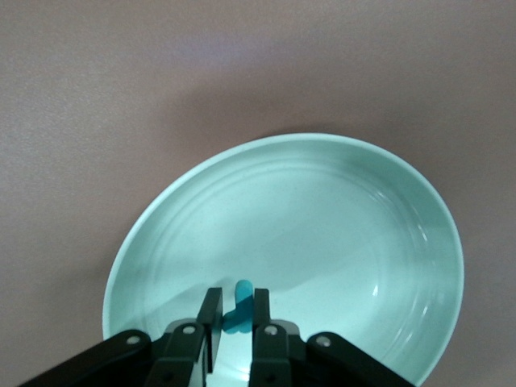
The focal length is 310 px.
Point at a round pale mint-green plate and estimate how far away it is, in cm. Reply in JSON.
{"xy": [319, 218], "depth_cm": 17.8}
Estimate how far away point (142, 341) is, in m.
0.110
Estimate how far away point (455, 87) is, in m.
0.175
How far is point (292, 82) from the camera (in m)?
0.162
